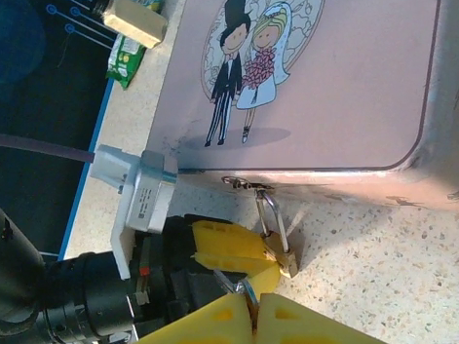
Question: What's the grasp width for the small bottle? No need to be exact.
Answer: 5 cm

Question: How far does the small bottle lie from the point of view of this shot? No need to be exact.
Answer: 55 cm

